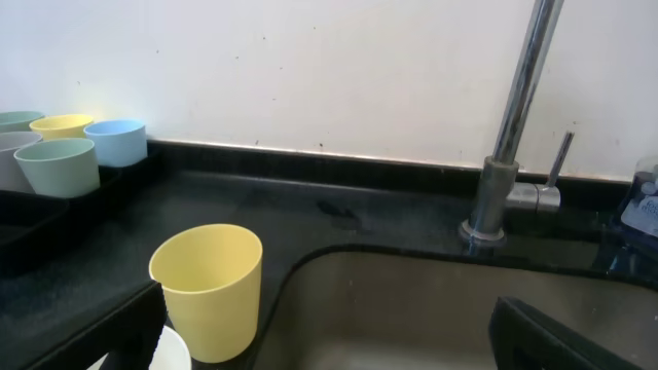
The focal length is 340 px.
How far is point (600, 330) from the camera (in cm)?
38.2
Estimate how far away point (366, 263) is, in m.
0.393
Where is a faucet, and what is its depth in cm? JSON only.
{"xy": [504, 194], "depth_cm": 37.5}
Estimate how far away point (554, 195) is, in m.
0.379
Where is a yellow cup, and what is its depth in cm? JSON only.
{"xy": [204, 265], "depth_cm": 27.2}
